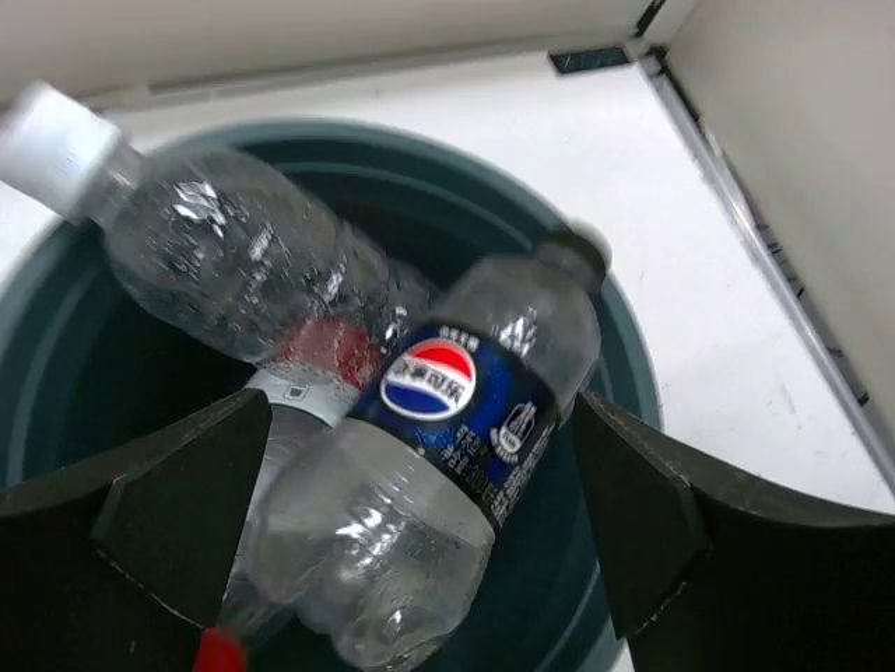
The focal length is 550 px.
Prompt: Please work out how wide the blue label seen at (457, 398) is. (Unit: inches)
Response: 2.2 in.

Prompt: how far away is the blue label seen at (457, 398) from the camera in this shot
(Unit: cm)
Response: 16.7 cm.

